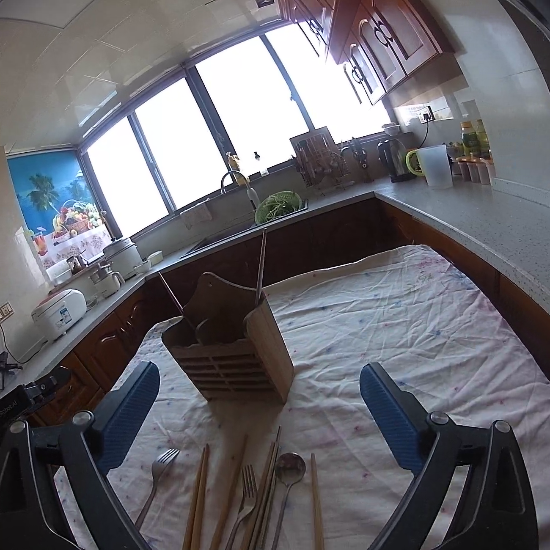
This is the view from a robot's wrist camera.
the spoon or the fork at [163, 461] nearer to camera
Of the spoon and the fork at [163, 461], the one in front from the camera's view is the spoon.
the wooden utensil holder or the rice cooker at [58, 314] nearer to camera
Of the wooden utensil holder and the rice cooker at [58, 314], the one in front from the camera's view is the wooden utensil holder.
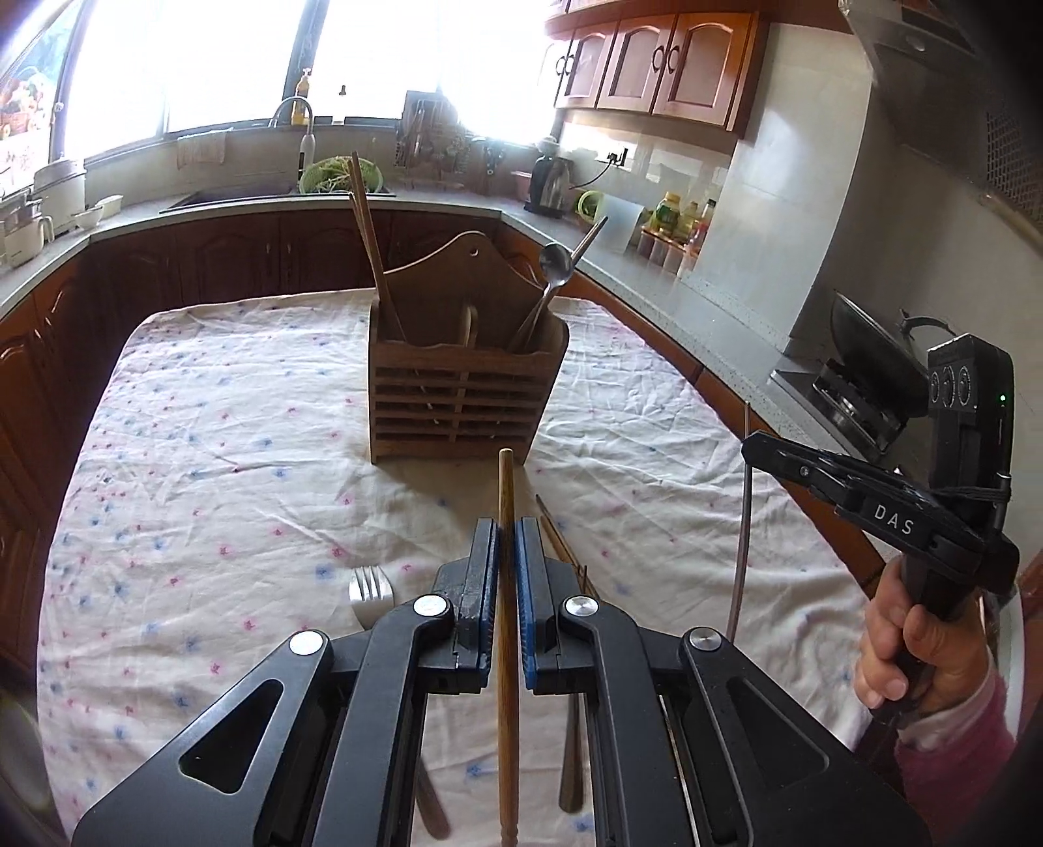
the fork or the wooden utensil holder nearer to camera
Of the fork and the wooden utensil holder, the one in front from the camera's view is the fork.
